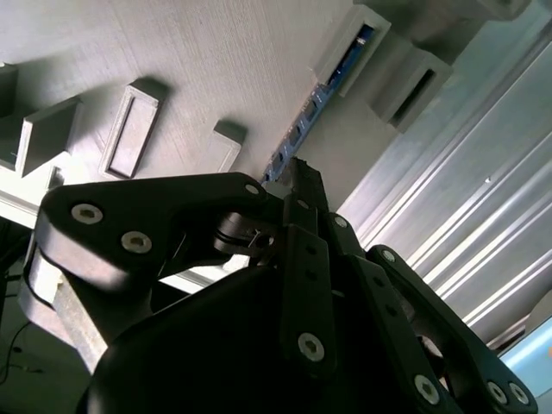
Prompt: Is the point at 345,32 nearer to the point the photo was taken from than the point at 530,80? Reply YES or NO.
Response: YES

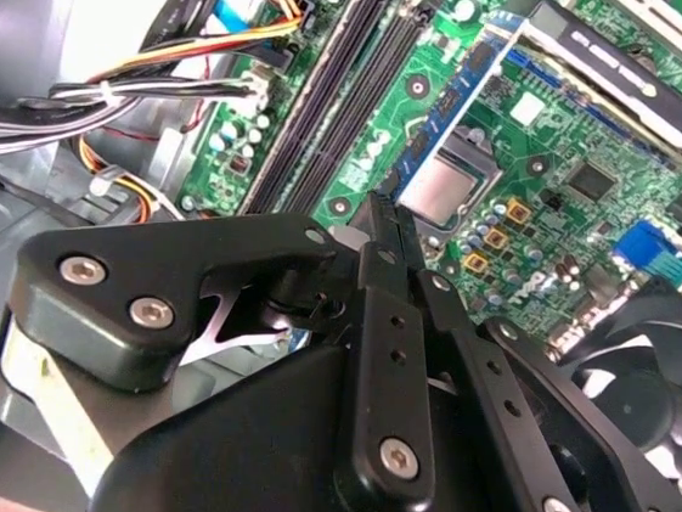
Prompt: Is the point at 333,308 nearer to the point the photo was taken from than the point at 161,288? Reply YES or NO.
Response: NO

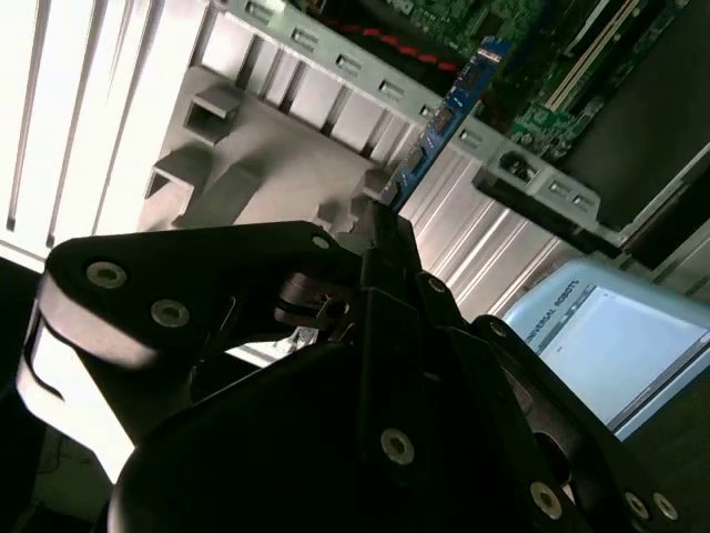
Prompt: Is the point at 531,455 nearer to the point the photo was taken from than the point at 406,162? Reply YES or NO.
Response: YES

